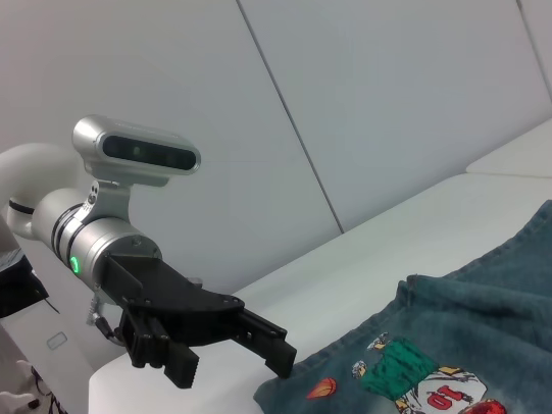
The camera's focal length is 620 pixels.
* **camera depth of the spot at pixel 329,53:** 0.86 meters
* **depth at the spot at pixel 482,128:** 0.94 meters
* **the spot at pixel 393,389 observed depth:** 0.46 meters
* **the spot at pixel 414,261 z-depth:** 0.67 meters
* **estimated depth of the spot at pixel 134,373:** 0.74 meters
